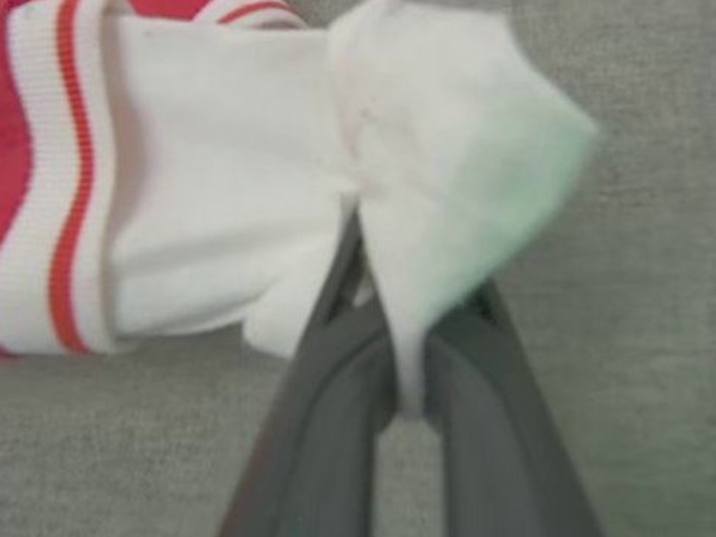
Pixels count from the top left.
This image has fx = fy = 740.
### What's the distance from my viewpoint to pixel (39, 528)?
around 0.155m

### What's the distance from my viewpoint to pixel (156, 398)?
around 0.156m

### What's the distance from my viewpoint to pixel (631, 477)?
around 0.128m

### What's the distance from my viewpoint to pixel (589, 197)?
around 0.143m

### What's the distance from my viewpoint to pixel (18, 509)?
around 0.157m

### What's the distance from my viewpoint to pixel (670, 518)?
around 0.125m

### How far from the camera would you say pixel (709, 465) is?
around 0.125m

